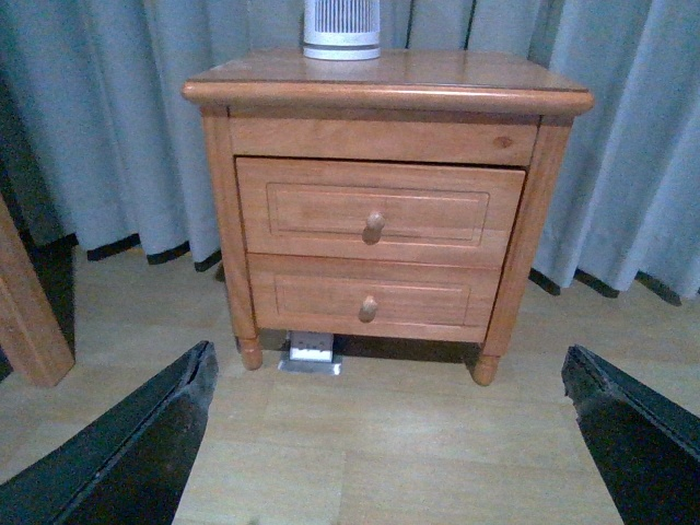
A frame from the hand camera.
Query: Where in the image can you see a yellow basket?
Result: I don't see a yellow basket.
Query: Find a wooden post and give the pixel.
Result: (28, 318)
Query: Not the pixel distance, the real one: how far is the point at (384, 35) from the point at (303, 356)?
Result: Estimated: 0.575 m.
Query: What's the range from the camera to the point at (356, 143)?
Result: Depth: 0.509 m.
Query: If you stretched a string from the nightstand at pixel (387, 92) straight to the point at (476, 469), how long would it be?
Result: They're about 0.524 m apart.
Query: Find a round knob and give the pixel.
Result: (374, 226)
